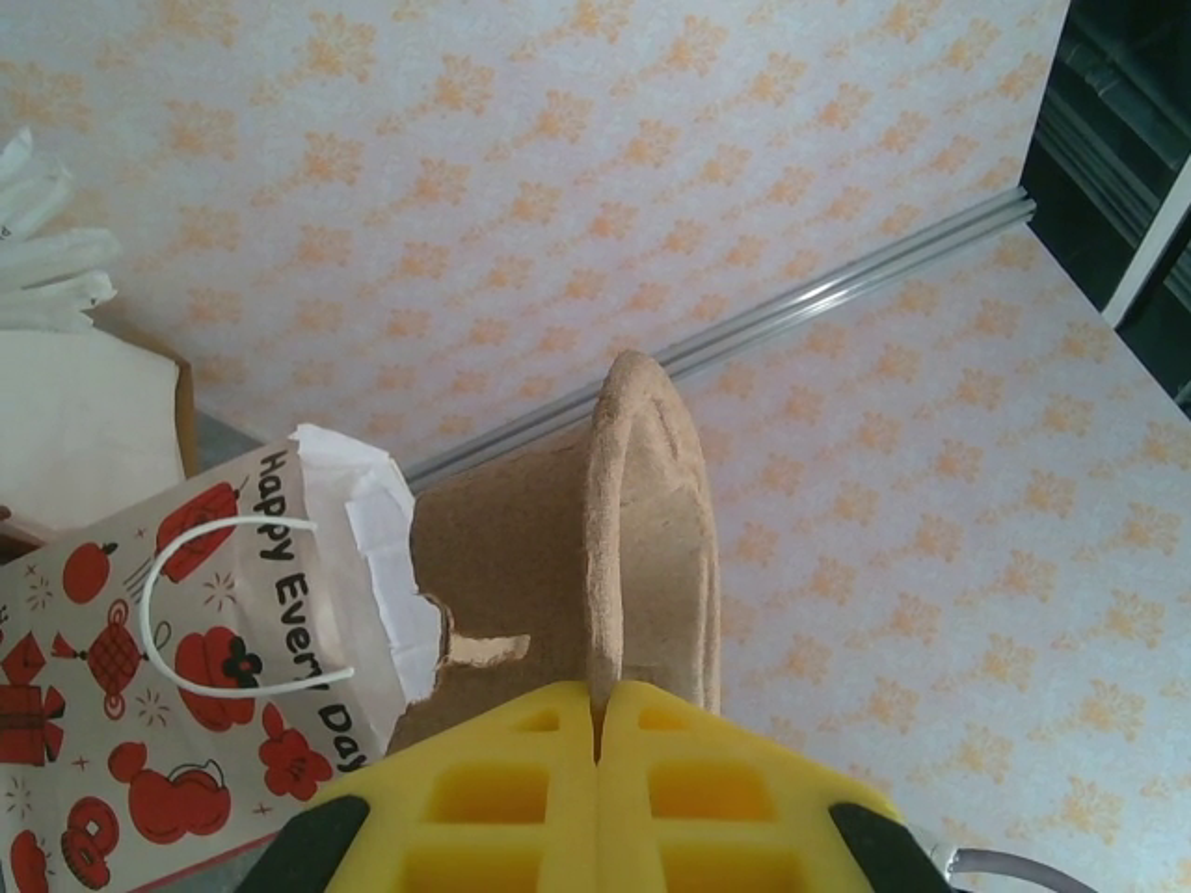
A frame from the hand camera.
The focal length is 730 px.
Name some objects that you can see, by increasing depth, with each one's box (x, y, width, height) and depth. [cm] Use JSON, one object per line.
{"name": "brown cardboard box", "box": [391, 352, 329, 398], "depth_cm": 9.7}
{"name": "red printed paper bag", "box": [0, 426, 443, 467], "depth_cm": 39.2}
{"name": "metal rail", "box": [406, 188, 629, 305], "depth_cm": 91.1}

